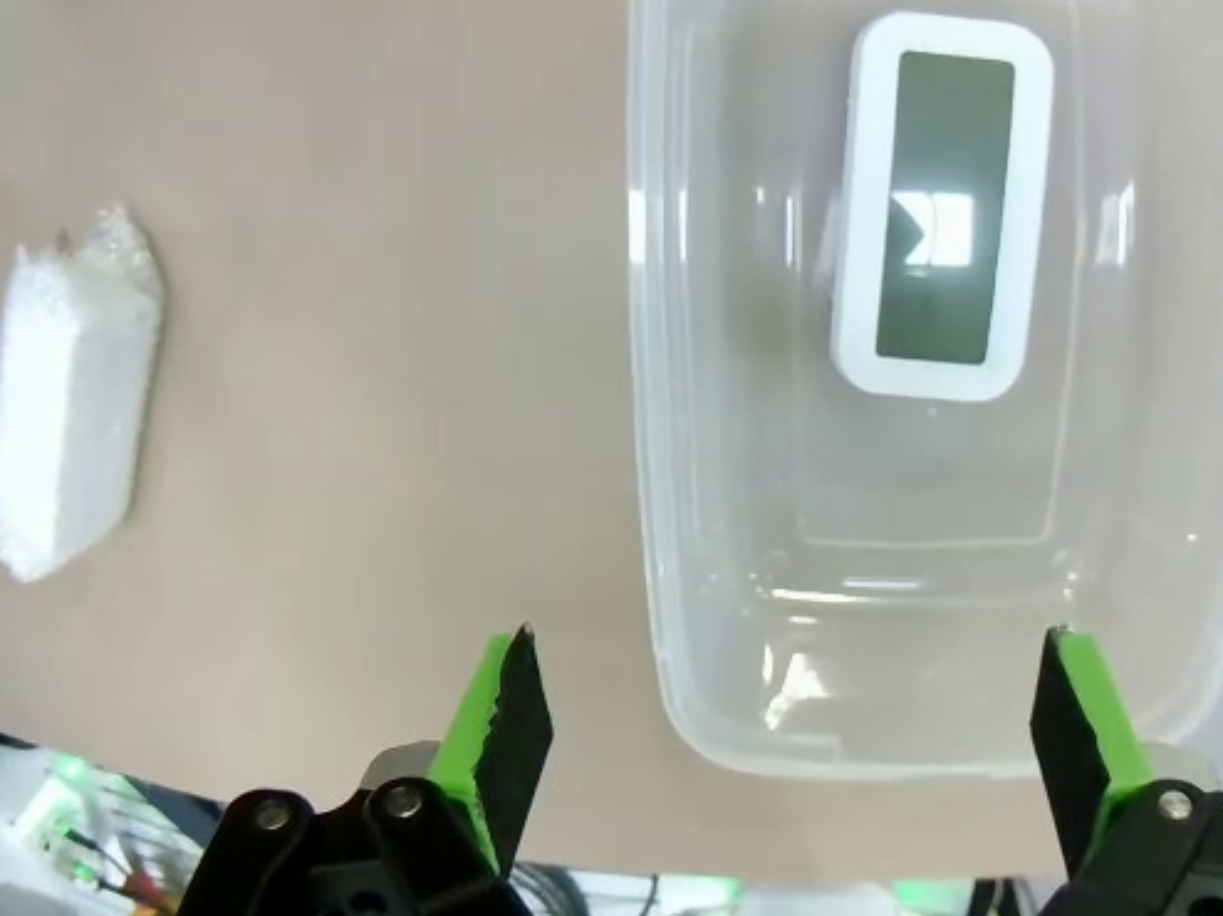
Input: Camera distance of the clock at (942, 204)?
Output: 11.8 in.
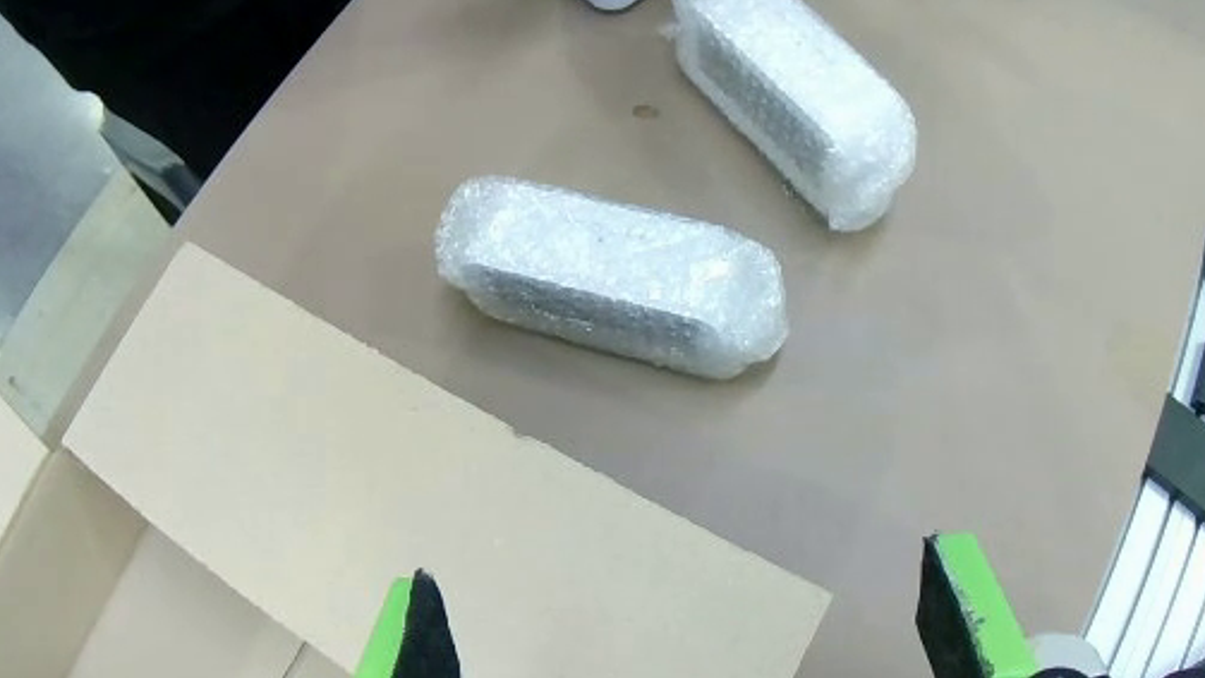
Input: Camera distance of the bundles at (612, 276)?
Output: 15.8 in.
